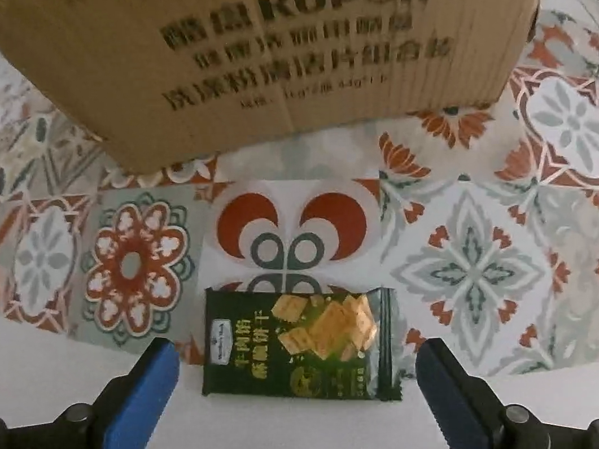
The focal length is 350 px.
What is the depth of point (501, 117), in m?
0.17
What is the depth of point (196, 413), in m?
0.15
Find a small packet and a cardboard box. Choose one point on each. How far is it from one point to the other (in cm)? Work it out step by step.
Small packet: at (293, 345), depth ≈ 14.3 cm
Cardboard box: at (212, 4), depth ≈ 9.7 cm
Offset across the image ≈ 12.9 cm
Depth offset = 14.3 − 9.7 = 4.6 cm
Total distance = √(offset across the image² + depth offset²) = √(12.9² + 4.6²) = 13.7 cm
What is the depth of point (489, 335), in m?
0.14
